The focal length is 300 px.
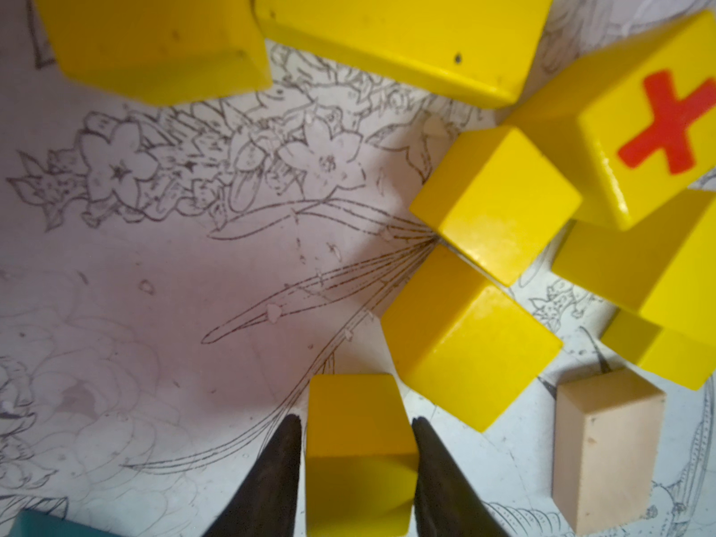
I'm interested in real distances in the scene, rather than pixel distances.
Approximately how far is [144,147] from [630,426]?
0.568 ft

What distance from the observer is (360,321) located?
9.9cm

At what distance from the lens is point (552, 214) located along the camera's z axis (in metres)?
0.067

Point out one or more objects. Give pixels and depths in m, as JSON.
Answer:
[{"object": "table", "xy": [105, 302], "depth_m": 0.088}, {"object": "tan block", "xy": [607, 447], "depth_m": 0.108}]

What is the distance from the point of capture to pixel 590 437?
4.16 inches

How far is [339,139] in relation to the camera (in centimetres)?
8.2

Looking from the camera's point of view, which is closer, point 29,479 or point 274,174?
point 274,174

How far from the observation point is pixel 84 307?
0.088m

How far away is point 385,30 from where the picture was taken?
0.204 ft

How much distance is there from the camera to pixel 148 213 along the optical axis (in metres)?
0.082

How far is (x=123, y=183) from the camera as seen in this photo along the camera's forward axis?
79 millimetres

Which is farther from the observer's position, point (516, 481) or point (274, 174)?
point (516, 481)

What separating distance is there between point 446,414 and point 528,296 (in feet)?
0.167

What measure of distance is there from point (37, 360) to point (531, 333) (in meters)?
0.140

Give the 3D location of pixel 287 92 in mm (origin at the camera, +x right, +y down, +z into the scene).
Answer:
(-18, -42, 77)

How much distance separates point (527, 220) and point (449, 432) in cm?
8.6

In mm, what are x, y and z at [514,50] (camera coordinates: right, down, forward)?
(34, -45, 66)

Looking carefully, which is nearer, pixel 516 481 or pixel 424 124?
pixel 424 124
